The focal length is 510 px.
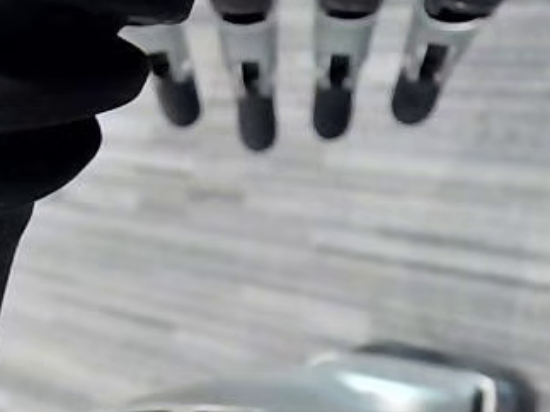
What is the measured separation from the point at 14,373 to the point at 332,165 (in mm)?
566

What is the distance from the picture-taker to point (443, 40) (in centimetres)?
13.9

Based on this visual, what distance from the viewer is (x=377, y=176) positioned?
59.5 centimetres

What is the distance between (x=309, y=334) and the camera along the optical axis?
0.603 meters

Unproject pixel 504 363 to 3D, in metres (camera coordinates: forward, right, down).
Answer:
(0.508, 0.231, 0.158)

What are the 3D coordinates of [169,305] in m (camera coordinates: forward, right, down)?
(0.694, -0.139, 0.131)

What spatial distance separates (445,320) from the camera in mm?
538

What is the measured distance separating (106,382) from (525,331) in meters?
0.535

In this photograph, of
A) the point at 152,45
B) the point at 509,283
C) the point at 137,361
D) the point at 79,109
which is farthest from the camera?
the point at 137,361

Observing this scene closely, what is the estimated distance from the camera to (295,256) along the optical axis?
626mm

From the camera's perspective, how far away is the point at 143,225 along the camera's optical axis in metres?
0.733

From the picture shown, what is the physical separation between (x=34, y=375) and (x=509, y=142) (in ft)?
2.342

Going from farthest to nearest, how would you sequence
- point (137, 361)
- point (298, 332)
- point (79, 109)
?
point (137, 361) > point (298, 332) > point (79, 109)

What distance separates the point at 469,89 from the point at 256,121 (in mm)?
435

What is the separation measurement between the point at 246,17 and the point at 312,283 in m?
0.499

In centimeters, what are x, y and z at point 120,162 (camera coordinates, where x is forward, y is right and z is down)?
(76.8, -22.6, -6.4)

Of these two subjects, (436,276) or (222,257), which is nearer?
(436,276)

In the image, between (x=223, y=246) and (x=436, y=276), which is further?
(x=223, y=246)

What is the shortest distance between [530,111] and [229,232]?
384 mm

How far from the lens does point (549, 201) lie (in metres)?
0.513

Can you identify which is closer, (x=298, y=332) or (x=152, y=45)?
(x=152, y=45)

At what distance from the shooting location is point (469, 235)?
1.773 ft

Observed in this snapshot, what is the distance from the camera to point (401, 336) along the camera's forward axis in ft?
1.820
